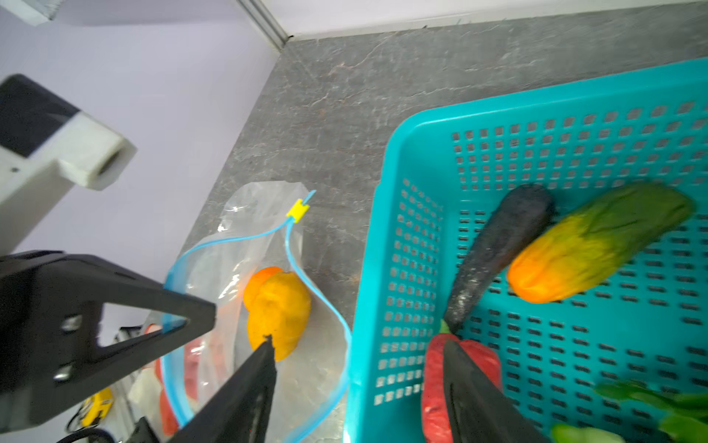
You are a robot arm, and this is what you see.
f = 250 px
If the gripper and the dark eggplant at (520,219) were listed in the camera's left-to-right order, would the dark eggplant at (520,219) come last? Yes.
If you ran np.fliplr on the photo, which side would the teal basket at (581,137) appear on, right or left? Left.
